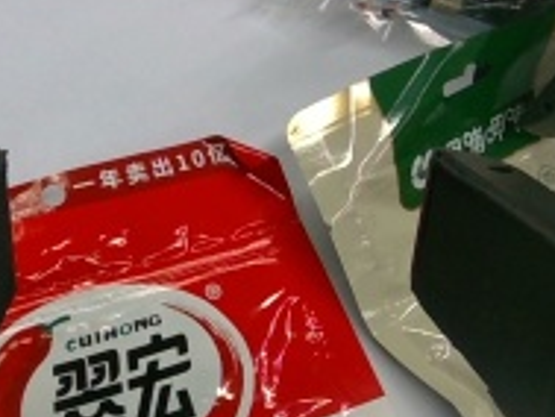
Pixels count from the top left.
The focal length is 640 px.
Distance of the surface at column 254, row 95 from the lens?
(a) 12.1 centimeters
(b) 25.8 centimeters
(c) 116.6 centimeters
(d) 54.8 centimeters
(b)
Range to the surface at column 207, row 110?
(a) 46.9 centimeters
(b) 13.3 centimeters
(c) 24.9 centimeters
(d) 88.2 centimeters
(c)
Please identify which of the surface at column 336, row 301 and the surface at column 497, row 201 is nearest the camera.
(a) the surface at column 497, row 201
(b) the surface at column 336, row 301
(a)
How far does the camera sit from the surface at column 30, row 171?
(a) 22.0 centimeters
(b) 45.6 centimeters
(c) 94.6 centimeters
(a)
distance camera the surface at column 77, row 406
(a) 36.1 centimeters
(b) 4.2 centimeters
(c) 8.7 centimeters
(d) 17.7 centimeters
(d)
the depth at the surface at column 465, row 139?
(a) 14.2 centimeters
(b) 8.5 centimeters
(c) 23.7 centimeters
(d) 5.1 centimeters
(c)
